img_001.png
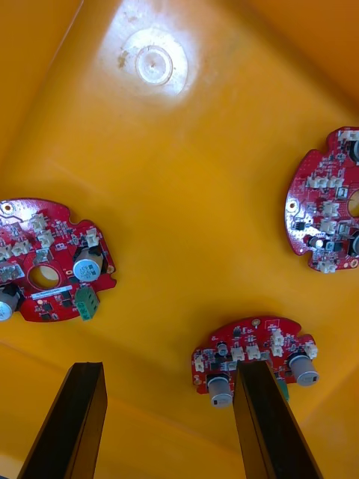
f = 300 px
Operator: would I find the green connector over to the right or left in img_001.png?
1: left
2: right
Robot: 1
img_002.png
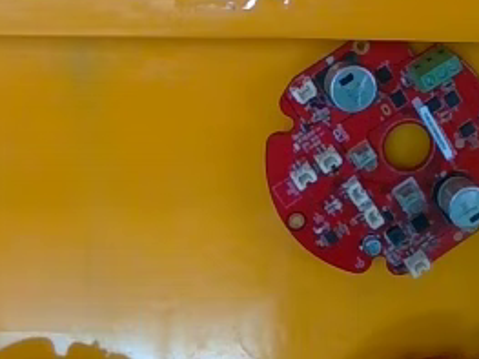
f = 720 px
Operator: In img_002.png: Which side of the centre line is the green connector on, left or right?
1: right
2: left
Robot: 1
